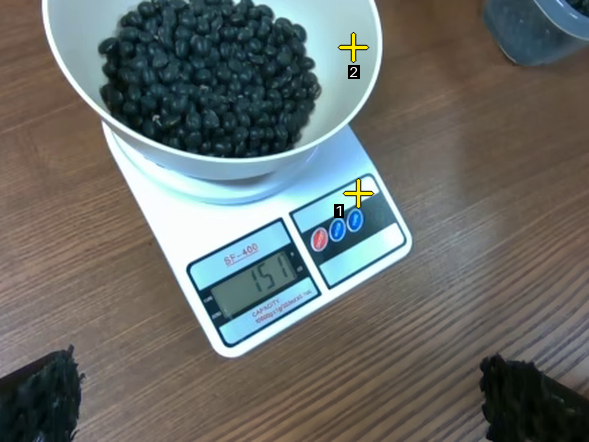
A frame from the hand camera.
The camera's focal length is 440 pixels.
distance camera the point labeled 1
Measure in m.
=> Seen from the camera, the point labeled 1 lies at a depth of 0.297 meters.
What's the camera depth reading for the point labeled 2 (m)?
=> Along the camera's viewing axis, the point labeled 2 is 0.256 meters out.
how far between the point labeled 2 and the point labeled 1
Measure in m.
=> The point labeled 2 and the point labeled 1 sit about 0.093 meters from each other.
